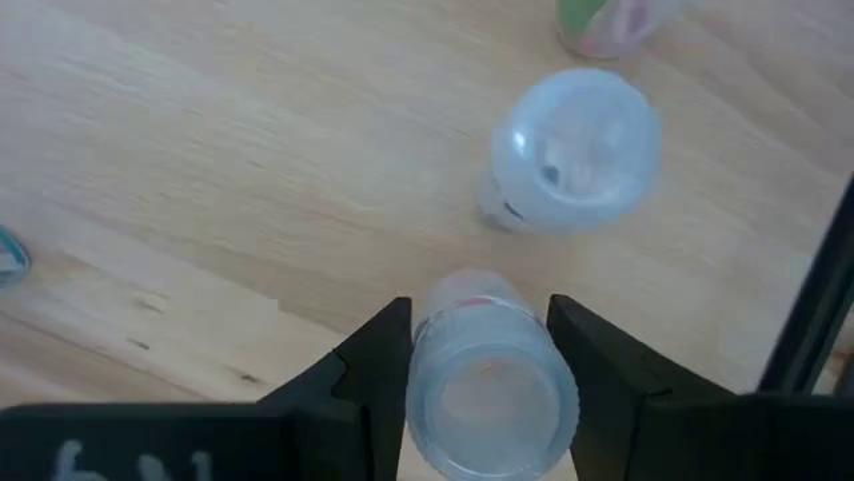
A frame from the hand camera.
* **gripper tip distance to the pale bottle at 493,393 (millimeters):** 31
